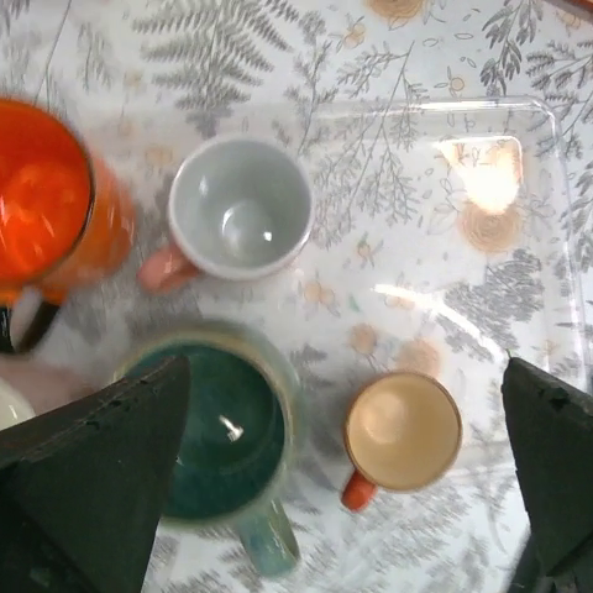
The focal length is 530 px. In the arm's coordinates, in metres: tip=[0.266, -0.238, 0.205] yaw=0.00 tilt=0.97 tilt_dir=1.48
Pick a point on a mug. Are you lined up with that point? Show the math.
Mug: at (11, 206)
Where the gripper would land if it went straight down: (306, 359)
Gap right in the image ≈ -0.176 m
Gap up in the image ≈ 0.090 m
Image right, in the arm's axes = (cos(yaw), sin(yaw)) = (cos(0.00), sin(0.00)) = (1.000, 0.000)
Image up, in the arm's axes = (-sin(yaw), cos(yaw)) = (0.000, 1.000)
Move = gap right × image right + gap up × image up = -0.176 × (1.000, 0.000) + 0.090 × (0.000, 1.000) = (-0.176, 0.090) m
Goal = tip + move = (0.266, -0.238) + (-0.176, 0.090) = (0.090, -0.148) m
Length of the move = √((-0.176)² + 0.090²) = 0.198 m
Lined up (within 0.02 m)? 0.198 ≥ 0.02, so no
